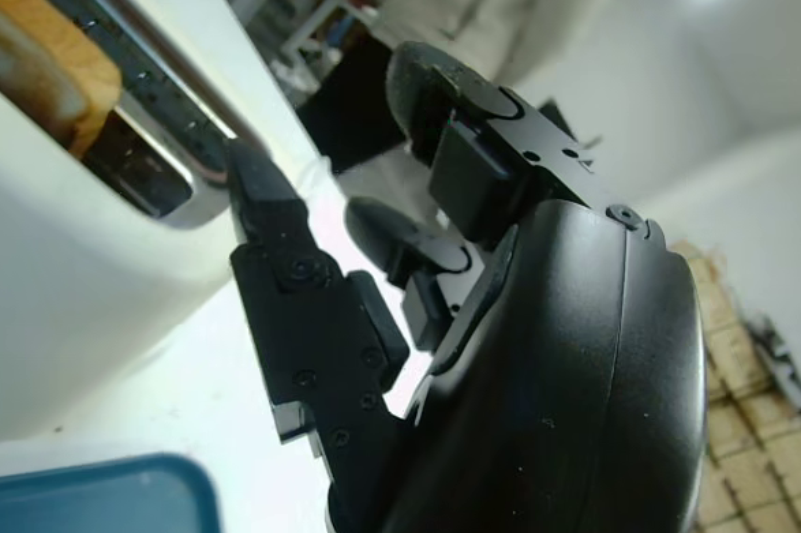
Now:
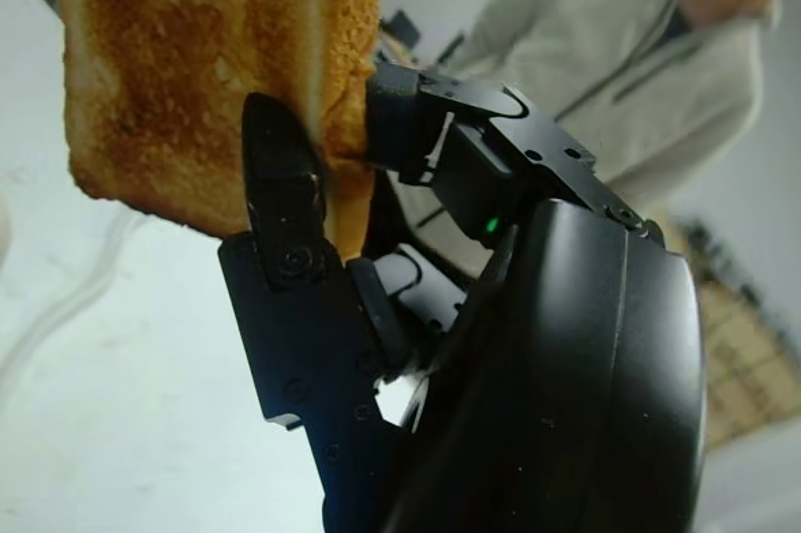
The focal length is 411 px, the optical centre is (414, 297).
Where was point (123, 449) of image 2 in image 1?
[253, 389]
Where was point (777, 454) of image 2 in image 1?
out of view
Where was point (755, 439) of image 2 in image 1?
out of view
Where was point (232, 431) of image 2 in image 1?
hidden
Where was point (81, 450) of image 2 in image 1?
[225, 379]
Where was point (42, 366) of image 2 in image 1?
[210, 304]
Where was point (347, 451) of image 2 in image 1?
on the gripper
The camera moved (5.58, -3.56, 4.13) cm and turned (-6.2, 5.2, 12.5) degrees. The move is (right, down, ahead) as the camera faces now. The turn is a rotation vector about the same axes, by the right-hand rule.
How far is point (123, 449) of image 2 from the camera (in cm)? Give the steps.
In image 1: (253, 389)
Lens distortion: small
Without the rotation = (253, 389) rotated by (6.2, -5.2, -12.5) degrees = (233, 383)
Disparity in x = 233 - 123 = 110 px
Pixels from centre = 233 - 414 = -181 px
Depth = (focal length * move right - pixels from centre * move ahead) / disparity = (411 * 5.58 - (-181) * 4.13) / 110 = (2293.38 - (-747.53)) / 110 = 3040.91 / 110 = 27.6 cm
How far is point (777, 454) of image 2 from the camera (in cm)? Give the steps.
In image 1: out of view, so can't triangulate
Depth by eye: about 297.0 cm
